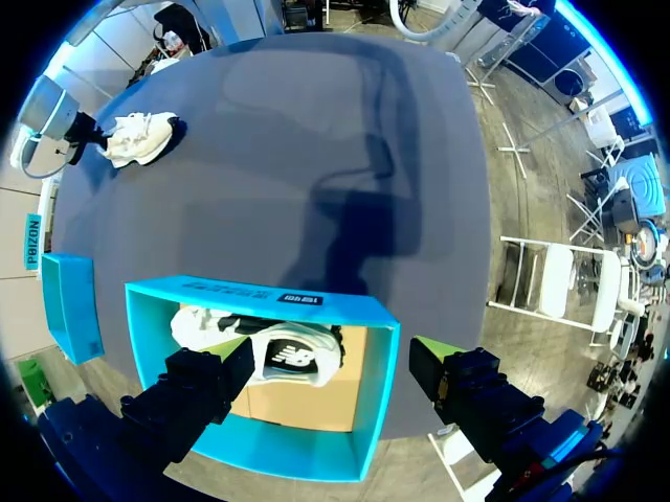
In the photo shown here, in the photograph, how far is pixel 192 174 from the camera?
35.2 cm

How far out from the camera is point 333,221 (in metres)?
0.353

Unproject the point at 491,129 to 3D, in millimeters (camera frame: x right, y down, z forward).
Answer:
(1185, -952, 1137)

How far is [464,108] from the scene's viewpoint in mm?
355

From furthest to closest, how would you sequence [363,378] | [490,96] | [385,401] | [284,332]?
[490,96]
[363,378]
[284,332]
[385,401]

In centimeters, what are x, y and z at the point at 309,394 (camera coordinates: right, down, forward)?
(-4.4, 25.5, 34.8)

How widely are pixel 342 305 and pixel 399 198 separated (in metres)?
0.206

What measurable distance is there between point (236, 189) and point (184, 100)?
1.089 feet

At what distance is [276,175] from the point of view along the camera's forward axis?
0.353 m

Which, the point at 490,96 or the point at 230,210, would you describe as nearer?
the point at 230,210

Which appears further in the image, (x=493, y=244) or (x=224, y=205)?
(x=493, y=244)

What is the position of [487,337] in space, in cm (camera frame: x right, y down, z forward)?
(102.4, 54.2, 114.1)

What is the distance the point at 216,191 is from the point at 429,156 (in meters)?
0.399

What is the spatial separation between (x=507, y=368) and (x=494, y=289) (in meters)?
0.739

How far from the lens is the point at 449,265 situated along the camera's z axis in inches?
13.97

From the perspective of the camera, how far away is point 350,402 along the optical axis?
0.349 metres

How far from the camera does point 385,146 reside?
35.4 centimetres

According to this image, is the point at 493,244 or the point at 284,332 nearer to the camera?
the point at 284,332

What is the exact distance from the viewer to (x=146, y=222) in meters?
0.352

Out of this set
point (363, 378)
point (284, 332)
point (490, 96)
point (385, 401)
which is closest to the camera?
point (385, 401)

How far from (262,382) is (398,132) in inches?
18.29

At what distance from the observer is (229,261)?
0.352 meters

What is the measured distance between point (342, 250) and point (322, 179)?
0.404 feet
